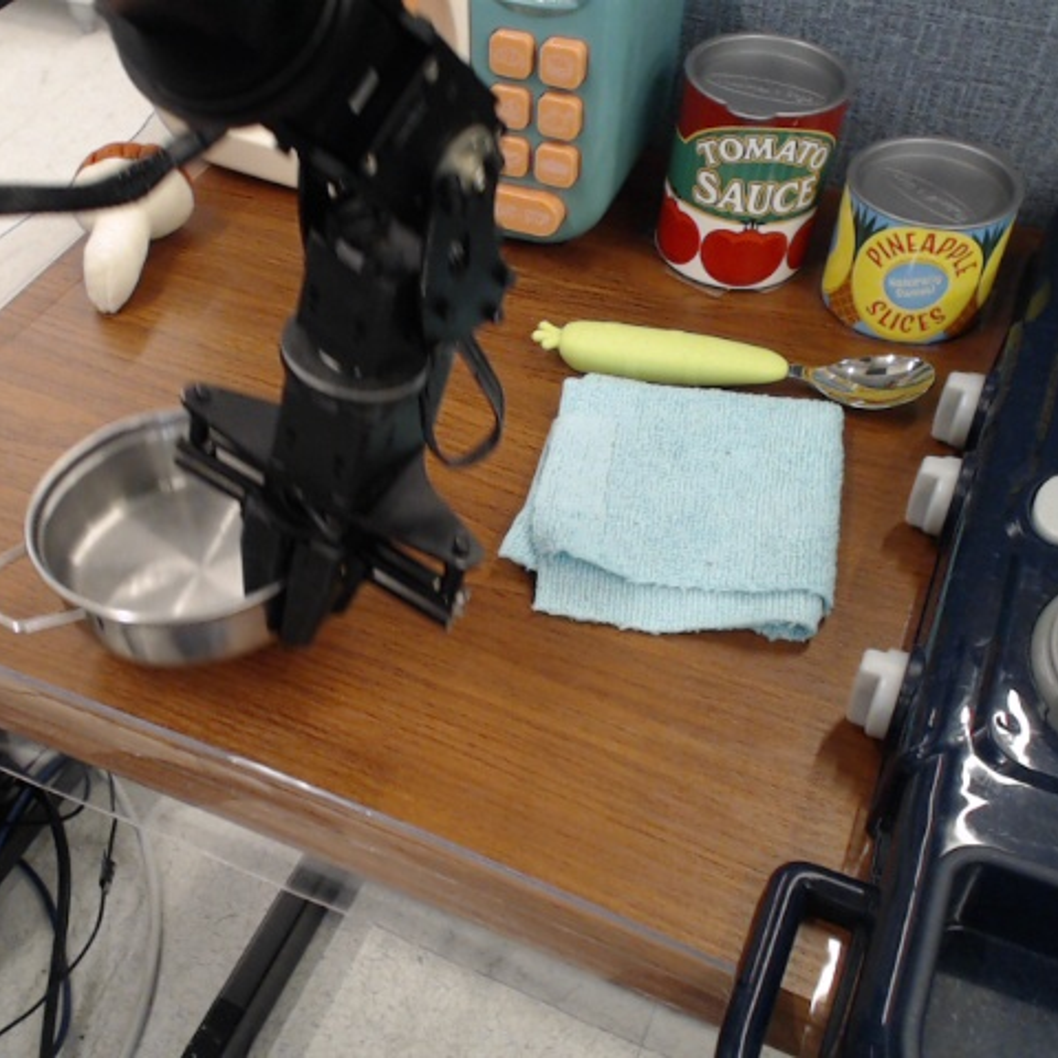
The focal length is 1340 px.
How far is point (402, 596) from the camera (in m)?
0.390
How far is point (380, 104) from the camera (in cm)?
27.4
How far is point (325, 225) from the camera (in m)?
0.329
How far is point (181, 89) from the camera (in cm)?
24.4
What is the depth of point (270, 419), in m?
0.394
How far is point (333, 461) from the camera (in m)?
0.366
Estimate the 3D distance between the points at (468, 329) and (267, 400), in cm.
8.0
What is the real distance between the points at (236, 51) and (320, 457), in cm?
15.2
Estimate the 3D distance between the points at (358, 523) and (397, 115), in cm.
13.3
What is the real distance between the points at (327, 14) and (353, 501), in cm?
16.5
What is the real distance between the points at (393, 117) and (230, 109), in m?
0.047
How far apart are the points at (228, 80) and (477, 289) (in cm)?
11.8
